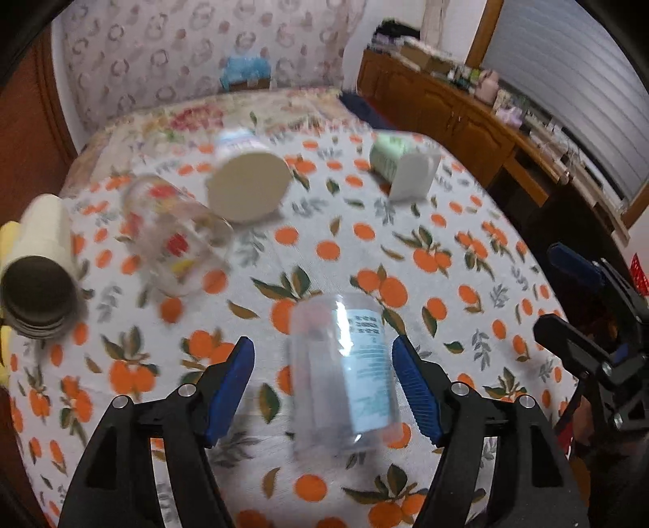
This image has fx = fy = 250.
Looking at this photo, what's the depth of point (177, 135) (cm)? Leave out the unit. 75.2
Looking at this photo, what's the depth of point (215, 335) (cm)? Leave out the unit. 16.1
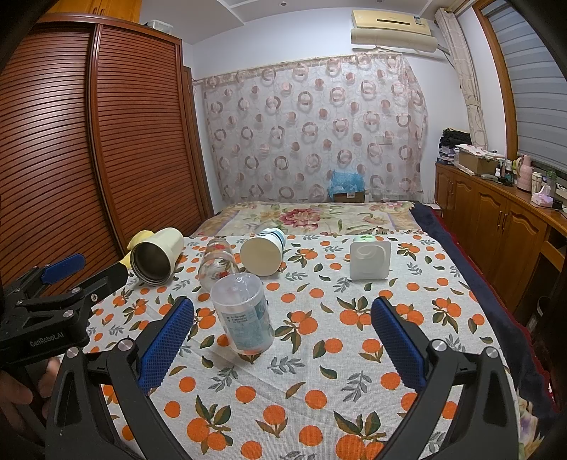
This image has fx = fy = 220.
Looking at this photo, what's the depth of point (219, 270) (cm)? Leave out the unit. 38.9
Looking at this photo, what's the depth of point (342, 302) (cm)? Leave out the unit. 28.6
